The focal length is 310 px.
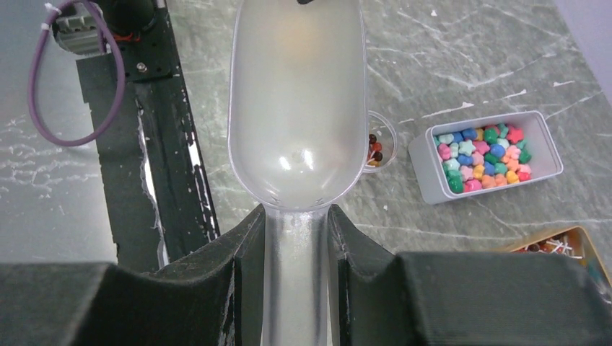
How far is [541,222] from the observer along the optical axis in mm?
475

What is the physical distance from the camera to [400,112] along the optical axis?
1.585 ft

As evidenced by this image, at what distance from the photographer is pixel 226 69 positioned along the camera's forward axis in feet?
1.487

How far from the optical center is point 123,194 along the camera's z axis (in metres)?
0.381

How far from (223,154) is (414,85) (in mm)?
316

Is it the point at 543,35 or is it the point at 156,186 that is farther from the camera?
the point at 543,35

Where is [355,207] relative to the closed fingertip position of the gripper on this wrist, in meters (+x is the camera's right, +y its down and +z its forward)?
(0.066, 0.030, 0.283)

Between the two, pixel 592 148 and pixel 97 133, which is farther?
pixel 592 148

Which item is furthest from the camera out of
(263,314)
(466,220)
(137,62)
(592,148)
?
(592,148)

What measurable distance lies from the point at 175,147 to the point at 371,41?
0.345 metres

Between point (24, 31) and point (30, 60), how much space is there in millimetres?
46

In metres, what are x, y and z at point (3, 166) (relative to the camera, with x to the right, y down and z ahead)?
(-0.366, -0.006, 0.369)

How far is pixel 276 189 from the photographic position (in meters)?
0.126

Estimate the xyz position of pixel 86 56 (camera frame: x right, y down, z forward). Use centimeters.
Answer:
(-30.5, -15.6, 41.9)

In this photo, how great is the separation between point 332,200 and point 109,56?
17.45 inches

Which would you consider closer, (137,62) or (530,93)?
(137,62)

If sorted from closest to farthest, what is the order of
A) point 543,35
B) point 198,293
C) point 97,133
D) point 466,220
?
point 198,293, point 97,133, point 466,220, point 543,35

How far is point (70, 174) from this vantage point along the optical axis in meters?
0.378

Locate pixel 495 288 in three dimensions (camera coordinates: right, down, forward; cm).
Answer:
(1.9, 1.2, 3.2)

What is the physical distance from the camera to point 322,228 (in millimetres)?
123

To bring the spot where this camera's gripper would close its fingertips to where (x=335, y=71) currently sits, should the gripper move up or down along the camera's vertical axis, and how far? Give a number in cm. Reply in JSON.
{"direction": "up", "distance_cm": 6.1}

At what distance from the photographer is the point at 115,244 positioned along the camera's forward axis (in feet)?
1.200

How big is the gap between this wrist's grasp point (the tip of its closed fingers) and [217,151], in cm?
29.9

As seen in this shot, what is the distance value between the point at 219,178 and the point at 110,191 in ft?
0.428

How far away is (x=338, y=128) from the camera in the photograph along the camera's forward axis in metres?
0.133

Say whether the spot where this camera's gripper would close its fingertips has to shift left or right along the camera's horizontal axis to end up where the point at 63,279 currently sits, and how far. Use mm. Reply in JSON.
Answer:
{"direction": "left", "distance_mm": 20}

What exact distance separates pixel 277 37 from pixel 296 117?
0.037 metres
